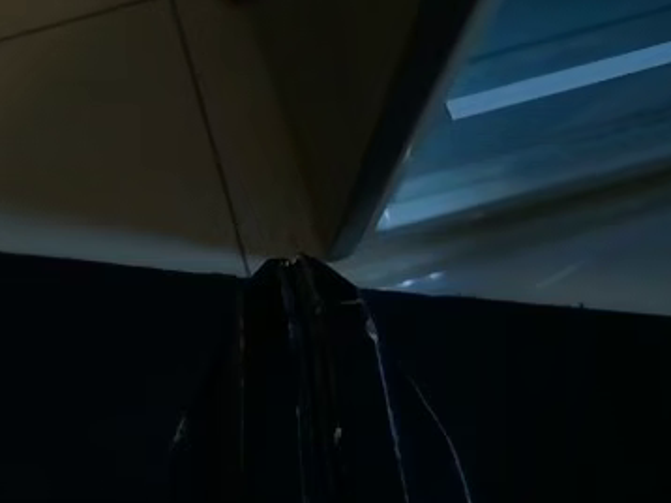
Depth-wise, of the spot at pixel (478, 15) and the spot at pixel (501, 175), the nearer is the spot at pixel (478, 15).
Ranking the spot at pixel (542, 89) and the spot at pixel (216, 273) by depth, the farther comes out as the spot at pixel (216, 273).
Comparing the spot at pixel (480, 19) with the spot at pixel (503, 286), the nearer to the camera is the spot at pixel (480, 19).
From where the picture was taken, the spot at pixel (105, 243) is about 26.4 inches away.
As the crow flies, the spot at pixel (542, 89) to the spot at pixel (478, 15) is 6.8 inches.
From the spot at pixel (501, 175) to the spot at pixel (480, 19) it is 13.8 inches.
